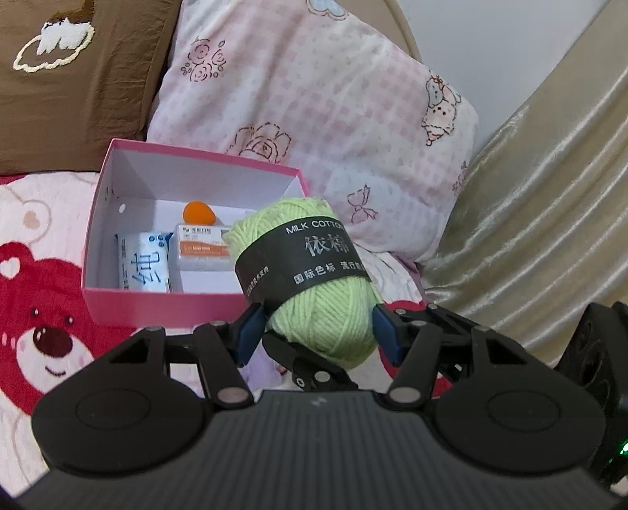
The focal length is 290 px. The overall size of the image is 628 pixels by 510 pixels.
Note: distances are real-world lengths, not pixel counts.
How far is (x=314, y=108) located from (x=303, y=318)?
38.7 centimetres

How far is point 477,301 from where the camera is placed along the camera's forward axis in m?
0.743

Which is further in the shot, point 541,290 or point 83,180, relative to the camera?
point 541,290

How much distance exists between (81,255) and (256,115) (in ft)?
1.076

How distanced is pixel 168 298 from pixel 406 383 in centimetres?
23.9

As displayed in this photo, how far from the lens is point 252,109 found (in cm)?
40.6

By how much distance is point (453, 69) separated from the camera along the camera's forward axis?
0.579 m

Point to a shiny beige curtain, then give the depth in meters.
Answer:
(550,204), 0.644 meters

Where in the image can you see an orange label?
(202, 247)

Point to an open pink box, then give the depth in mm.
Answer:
(165, 310), 265 mm

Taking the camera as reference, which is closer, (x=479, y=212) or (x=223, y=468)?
(x=223, y=468)

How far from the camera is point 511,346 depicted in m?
0.071

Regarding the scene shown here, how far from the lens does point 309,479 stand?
3.6 cm

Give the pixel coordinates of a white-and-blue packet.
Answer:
(143,261)

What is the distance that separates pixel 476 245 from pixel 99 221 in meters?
0.953

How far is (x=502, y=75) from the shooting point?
603 mm

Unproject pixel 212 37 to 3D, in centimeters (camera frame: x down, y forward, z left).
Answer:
(-29.4, 32.7, 15.0)

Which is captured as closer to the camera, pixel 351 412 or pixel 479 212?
pixel 351 412

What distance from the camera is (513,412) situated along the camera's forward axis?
0.044m

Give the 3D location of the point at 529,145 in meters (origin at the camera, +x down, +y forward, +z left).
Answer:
(-0.291, 0.680, -0.646)

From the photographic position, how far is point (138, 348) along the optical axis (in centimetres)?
7.5

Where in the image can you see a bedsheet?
[35, 298]
